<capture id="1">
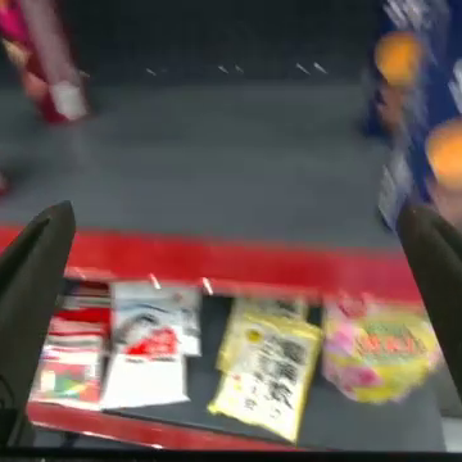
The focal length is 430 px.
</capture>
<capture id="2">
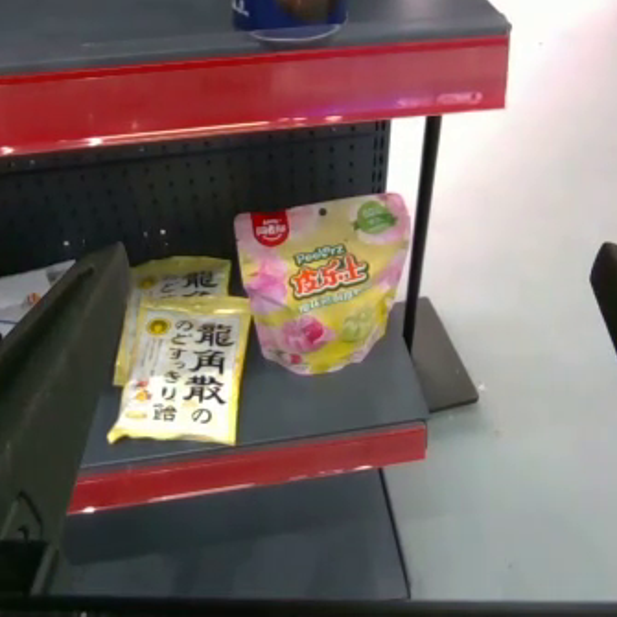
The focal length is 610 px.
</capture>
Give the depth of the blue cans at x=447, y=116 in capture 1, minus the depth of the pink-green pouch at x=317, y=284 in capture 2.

-15.1 in

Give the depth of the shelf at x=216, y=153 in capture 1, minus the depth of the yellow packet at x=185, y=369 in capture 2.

-9.4 in

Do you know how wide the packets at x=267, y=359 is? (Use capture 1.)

4.8 in

